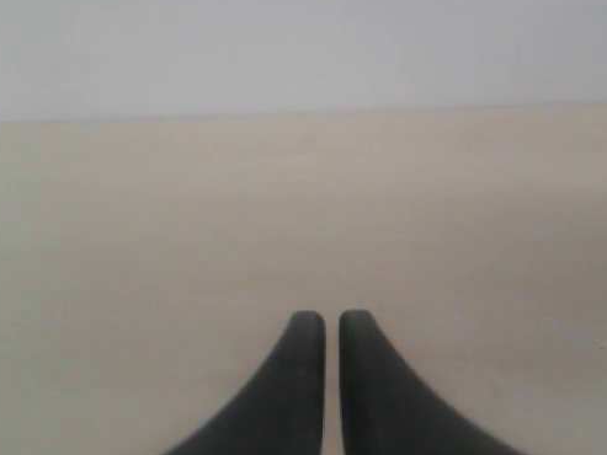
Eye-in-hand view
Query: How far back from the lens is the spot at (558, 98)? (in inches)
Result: It's 25.9 in away.
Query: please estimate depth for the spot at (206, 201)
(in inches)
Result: Looks like 21.6 in.
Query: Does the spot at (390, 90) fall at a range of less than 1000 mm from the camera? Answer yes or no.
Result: Yes
